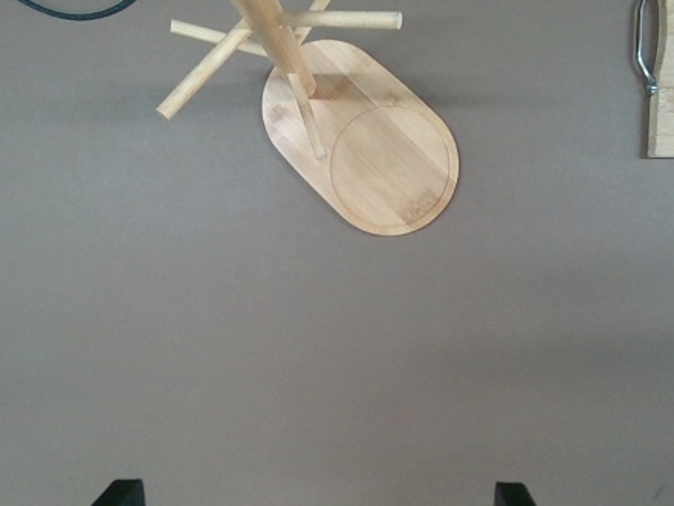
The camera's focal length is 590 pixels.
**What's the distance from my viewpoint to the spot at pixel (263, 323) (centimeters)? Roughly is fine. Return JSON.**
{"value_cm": 63}

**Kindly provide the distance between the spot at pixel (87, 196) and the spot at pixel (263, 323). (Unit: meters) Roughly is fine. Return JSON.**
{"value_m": 0.22}

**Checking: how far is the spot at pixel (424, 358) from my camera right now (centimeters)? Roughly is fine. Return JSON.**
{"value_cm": 62}

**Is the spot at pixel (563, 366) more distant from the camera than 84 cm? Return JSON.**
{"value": false}

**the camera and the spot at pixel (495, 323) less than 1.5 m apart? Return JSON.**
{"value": true}

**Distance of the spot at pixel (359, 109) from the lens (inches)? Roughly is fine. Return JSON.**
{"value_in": 23}

